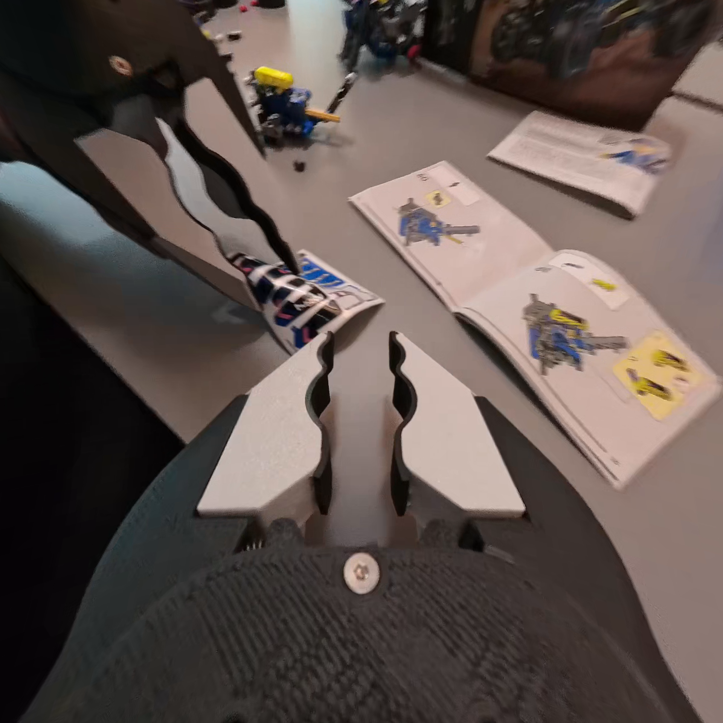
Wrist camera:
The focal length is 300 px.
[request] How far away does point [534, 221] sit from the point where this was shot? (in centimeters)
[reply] It's 25.0 cm away.
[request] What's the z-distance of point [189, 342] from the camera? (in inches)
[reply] Close to 7.8 in.
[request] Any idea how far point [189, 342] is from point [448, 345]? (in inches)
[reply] Somewhere around 6.6 in.
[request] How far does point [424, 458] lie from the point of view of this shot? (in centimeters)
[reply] It's 7.3 cm away.
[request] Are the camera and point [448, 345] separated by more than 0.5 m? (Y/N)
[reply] N
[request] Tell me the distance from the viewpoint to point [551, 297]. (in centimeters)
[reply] The camera is 19.9 cm from point [551, 297].
